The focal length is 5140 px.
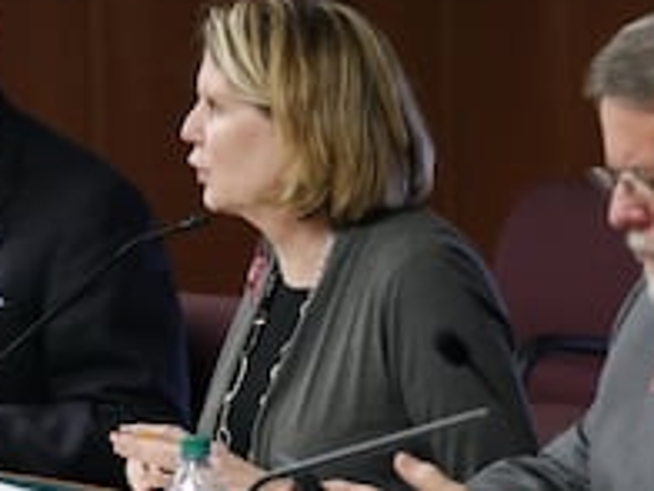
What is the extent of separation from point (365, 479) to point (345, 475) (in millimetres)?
45

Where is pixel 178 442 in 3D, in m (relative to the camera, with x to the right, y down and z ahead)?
(-0.18, 0.24, 6.37)

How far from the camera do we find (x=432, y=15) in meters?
13.1

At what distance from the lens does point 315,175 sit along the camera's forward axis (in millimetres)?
6739

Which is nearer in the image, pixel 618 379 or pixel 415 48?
pixel 618 379

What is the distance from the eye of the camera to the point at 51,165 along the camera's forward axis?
7.93m

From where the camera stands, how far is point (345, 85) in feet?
22.1

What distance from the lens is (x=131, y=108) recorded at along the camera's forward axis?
41.7 feet

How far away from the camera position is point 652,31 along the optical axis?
5.39 metres

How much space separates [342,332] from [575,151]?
5.82 m

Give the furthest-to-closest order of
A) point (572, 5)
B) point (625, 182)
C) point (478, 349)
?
point (572, 5) → point (478, 349) → point (625, 182)

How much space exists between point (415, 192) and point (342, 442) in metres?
0.43

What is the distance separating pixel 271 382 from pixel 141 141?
592cm

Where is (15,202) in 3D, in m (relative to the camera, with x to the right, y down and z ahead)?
(-0.48, -0.07, 7.86)

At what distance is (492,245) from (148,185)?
3.02ft

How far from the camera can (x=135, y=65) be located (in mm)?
12690

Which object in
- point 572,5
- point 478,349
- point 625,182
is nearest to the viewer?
point 625,182

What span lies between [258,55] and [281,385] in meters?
0.44

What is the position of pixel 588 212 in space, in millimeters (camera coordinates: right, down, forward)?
(551, -70, 10826)

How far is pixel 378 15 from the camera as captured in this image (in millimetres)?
13004

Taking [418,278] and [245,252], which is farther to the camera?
[245,252]

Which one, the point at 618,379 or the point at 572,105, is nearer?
the point at 618,379

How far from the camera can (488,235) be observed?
513 inches
